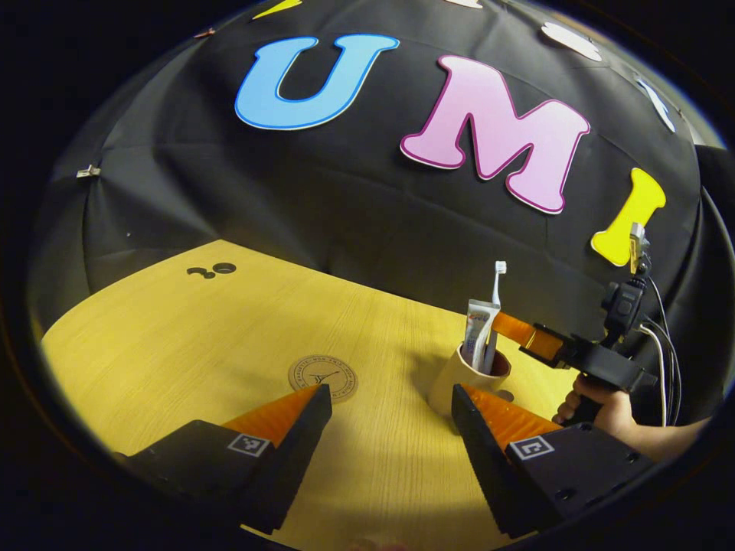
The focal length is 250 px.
Is the distance from the camera to the coaster located at (323, 376) smaller than the distance from the camera to the spot at pixel (336, 259)? Return JSON. Answer: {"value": true}
Is the distance from the camera to the spot at pixel (295, 239) smaller than the distance from the camera to the toothpaste located at (478, 330)? Return JSON. Answer: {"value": false}
Is the distance from the camera to the spot at pixel (466, 258) smaller than the distance from the camera to the cup located at (463, 376)? Return JSON. Answer: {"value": false}
Is the distance from the camera to the spot at pixel (486, 175) smaller than the distance from the camera to the spot at pixel (533, 448)? Return JSON. Answer: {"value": false}
Is the distance from the camera to the spot at pixel (458, 308) smaller than the distance from the camera to the spot at pixel (276, 358)? Return JSON. Answer: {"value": false}
